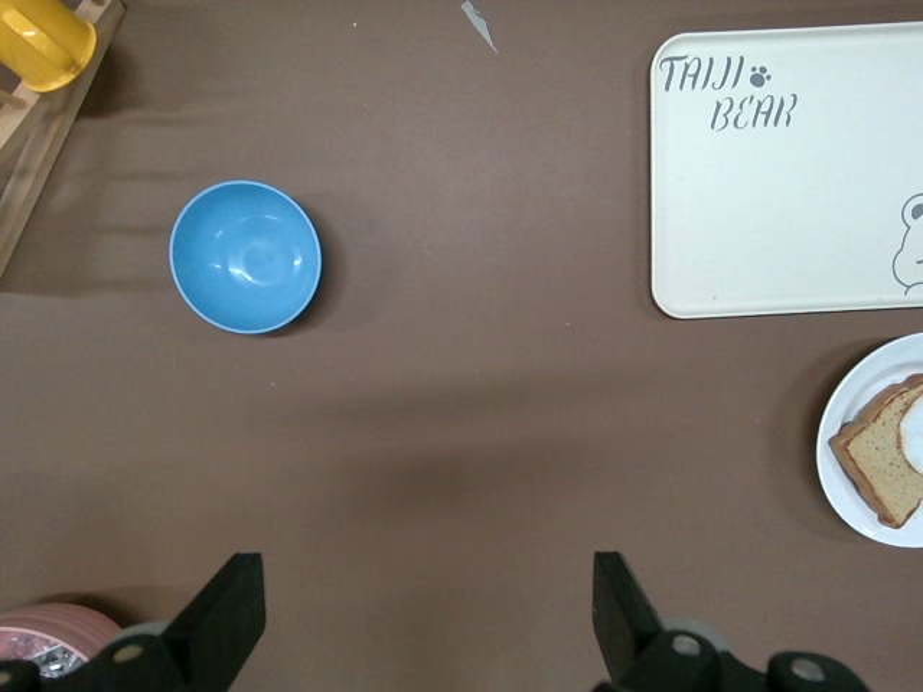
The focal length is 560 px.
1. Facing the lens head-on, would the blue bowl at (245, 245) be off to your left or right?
right
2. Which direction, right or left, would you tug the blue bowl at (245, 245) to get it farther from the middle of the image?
left
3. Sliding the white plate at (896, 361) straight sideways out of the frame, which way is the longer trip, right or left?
left
